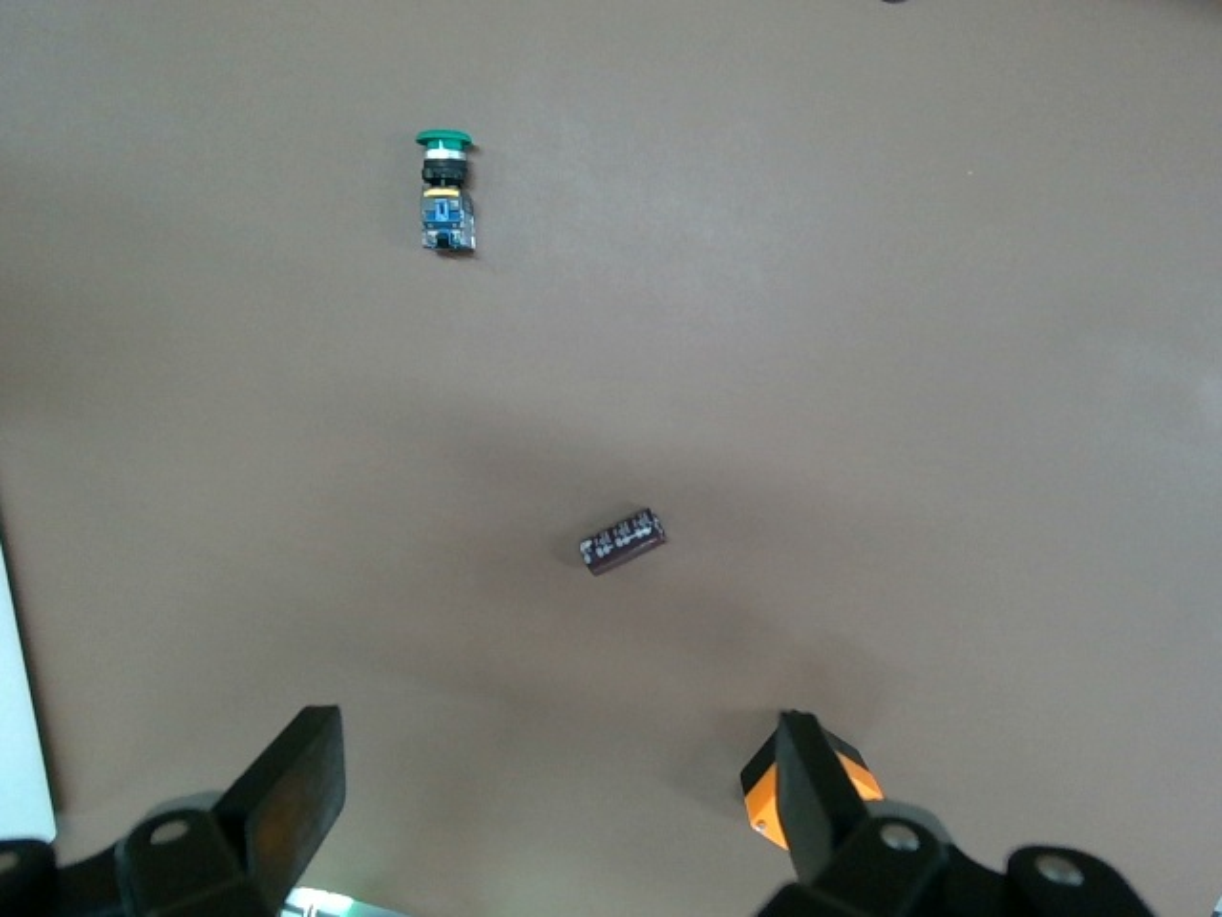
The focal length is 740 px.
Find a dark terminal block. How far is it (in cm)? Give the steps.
Position in the image: (623, 539)
Endpoints: (583, 560), (660, 522)
Apparent size = √((660 − 583)² + (560 − 522)²) = 86 px
True size ≈ 6.5 cm
Distance = focal length × true size / apparent size = 740 × 6.5 / 86 = 55.9 cm
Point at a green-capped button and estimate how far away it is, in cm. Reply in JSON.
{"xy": [445, 186], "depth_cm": 50.6}
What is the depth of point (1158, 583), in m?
0.584
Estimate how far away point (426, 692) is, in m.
0.613
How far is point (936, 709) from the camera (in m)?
0.608
